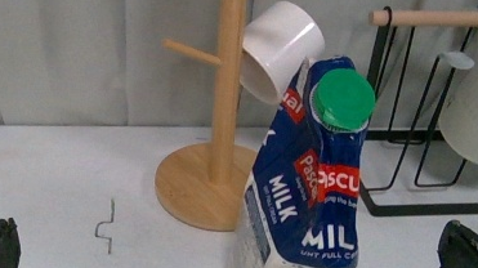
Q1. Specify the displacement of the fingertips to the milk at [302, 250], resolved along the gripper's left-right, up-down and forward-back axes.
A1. right by 6.1 cm, down by 12.9 cm, forward by 12.4 cm

